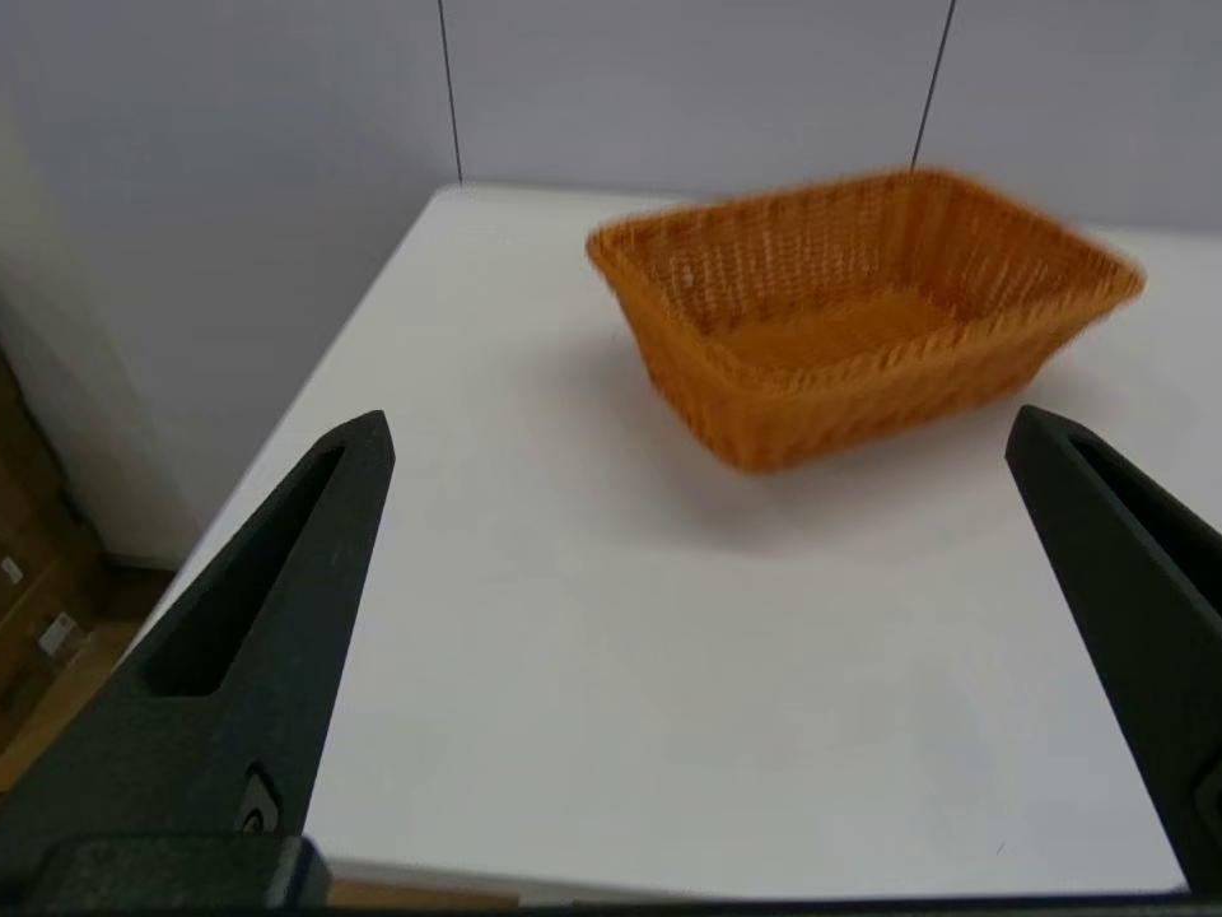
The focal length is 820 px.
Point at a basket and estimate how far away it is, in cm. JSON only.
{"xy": [864, 313], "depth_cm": 60.1}
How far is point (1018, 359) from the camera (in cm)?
46.9
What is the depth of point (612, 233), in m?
0.497
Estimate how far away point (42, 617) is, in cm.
107.9
